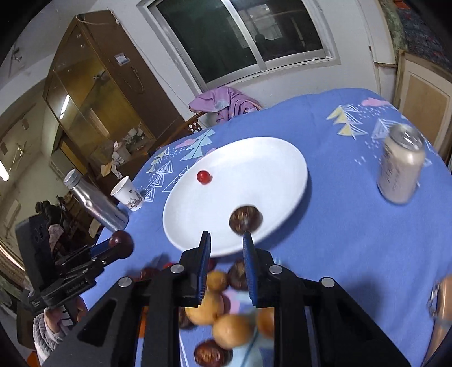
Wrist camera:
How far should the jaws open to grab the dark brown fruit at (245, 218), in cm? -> 4.2 cm wide.
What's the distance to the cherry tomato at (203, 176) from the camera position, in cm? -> It's about 35.0 cm away.
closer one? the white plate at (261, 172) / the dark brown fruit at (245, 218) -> It's the dark brown fruit.
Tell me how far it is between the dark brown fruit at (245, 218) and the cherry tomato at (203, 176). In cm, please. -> It's about 16.2 cm.
